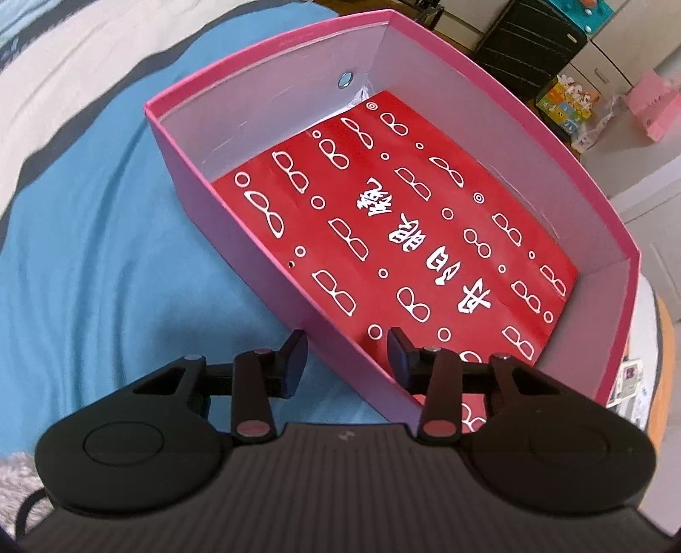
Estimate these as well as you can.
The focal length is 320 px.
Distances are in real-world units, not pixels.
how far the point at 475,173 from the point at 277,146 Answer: around 6.3 in
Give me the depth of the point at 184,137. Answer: around 6.1 in
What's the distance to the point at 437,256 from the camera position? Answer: around 8.5 in
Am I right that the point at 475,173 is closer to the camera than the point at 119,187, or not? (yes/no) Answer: no
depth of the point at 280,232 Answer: around 7.8 in
